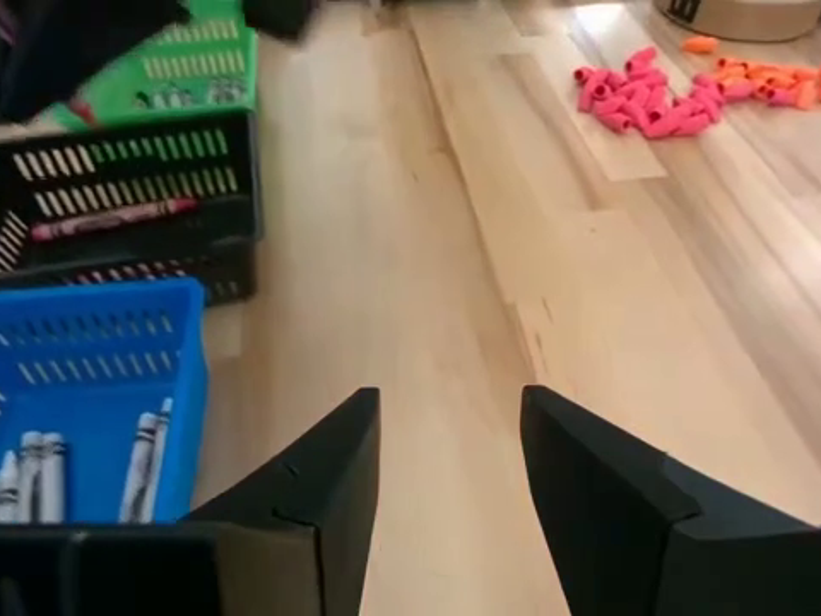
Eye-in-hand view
Need to move the gripper toward the blue tray located at column 60, row 360 — which way sideways should it go?
Left

hey, quick one: if someone slid the blue tray located at column 60, row 360 over to the green basket located at column 182, row 77, would it be getting closer to the camera or farther from it?
Farther

Give the horizontal direction the green basket located at column 182, row 77 has to move in to be centred in the image.
Right

